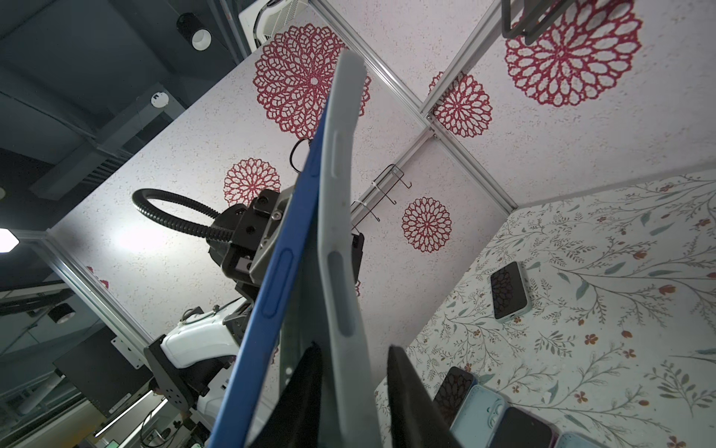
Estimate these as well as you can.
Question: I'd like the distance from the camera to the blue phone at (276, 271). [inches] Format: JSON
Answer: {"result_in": 2.9}

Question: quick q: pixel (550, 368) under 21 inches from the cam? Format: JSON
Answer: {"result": true}

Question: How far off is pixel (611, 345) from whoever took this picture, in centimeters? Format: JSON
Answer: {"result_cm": 32.5}

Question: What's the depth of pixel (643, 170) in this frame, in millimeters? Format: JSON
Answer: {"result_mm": 500}

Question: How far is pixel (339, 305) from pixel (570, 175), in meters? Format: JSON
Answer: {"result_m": 0.779}

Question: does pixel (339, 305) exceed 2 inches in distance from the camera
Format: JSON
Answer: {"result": true}

